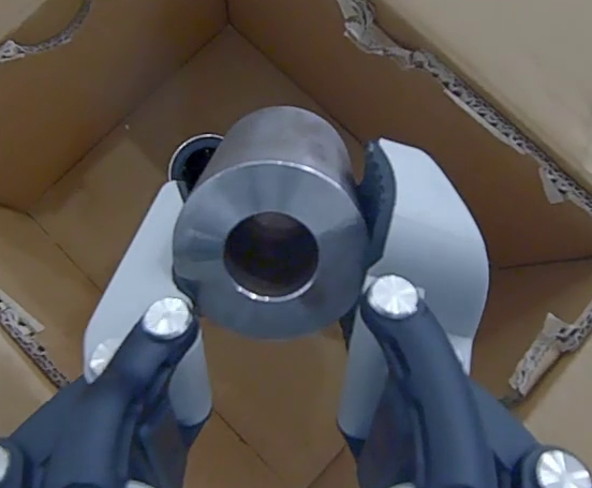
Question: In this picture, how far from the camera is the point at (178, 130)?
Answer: 387 millimeters

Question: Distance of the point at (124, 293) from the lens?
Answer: 100 millimeters

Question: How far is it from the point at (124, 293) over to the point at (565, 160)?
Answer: 216 millimeters

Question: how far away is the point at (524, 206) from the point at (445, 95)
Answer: 81 millimeters

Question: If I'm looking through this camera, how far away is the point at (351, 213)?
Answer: 93 millimeters

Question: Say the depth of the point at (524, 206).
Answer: 282 millimeters

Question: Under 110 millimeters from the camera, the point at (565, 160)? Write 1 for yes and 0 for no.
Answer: 0

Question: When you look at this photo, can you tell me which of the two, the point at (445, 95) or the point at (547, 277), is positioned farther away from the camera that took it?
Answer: the point at (547, 277)

